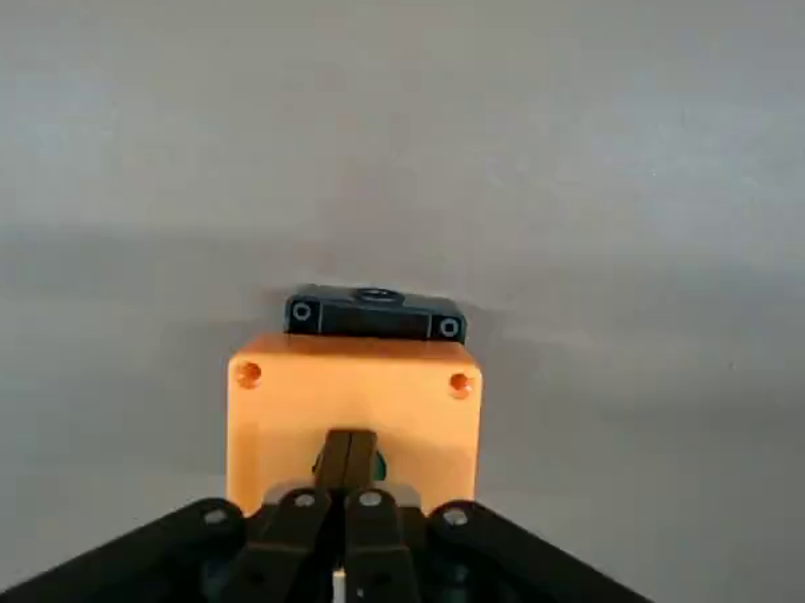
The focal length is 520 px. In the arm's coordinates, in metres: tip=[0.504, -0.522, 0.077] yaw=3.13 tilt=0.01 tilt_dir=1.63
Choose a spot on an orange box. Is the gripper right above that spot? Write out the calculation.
Orange box: at (296, 386)
Spot straight below the gripper: (365, 379)
Error right in the picture ≈ -0.018 m
Error up in the picture ≈ 0.020 m
Picture right, in the arm's axes = (cos(yaw), sin(yaw)) = (cos(3.13), sin(3.13)) = (-1.000, 0.012)
Picture up, in the arm's axes = (-sin(yaw), cos(yaw)) = (-0.012, -1.000)
Move = error right × picture right + error up × picture up = -0.018 × (-1.000, 0.012) + 0.020 × (-0.012, -1.000) = (0.018, -0.020) m
Goal = tip + move = (0.504, -0.522) + (0.018, -0.020) = (0.522, -0.542) m
Distance to move = √(0.018² + (-0.020)²) = 0.027 m
Lined up (within 0.02 m)? 0.027 ≥ 0.02, so no
